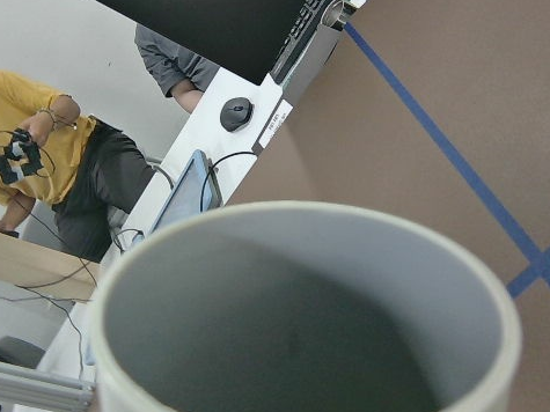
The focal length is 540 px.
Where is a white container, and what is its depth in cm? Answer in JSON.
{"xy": [281, 309], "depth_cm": 14.8}
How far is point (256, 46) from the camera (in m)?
0.740
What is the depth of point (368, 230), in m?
0.138
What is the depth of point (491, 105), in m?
0.417
